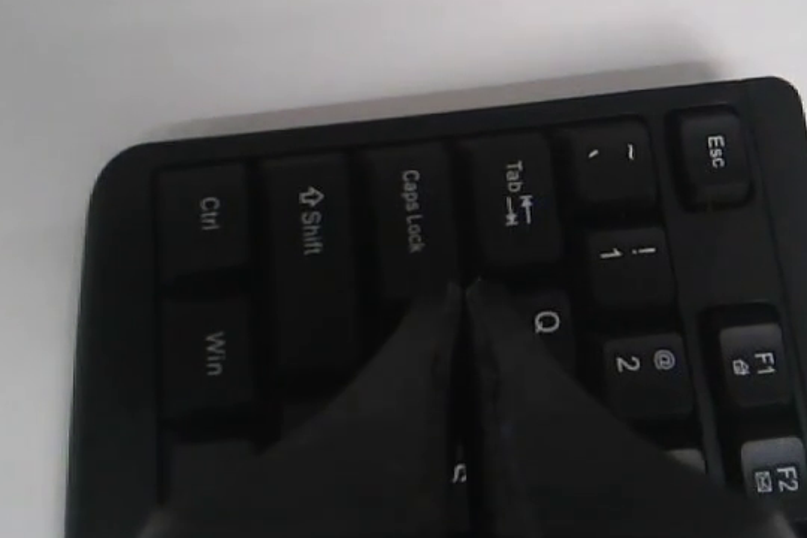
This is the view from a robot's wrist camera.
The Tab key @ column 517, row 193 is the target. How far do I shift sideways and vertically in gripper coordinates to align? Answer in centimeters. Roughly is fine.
1 cm right, 2 cm up.
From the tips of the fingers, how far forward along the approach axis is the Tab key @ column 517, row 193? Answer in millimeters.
25 mm.
